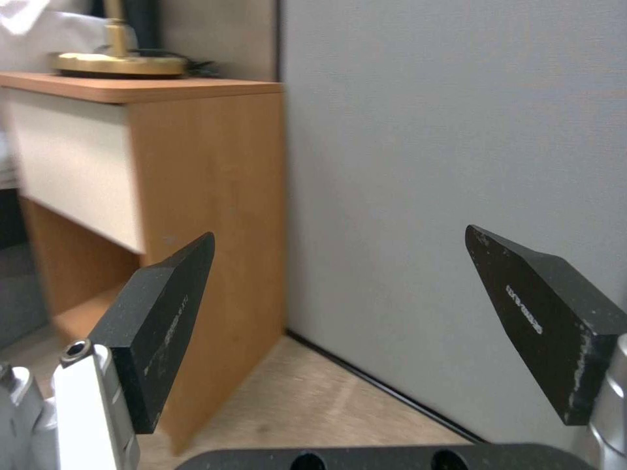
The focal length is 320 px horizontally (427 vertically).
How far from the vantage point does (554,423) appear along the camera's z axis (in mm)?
414
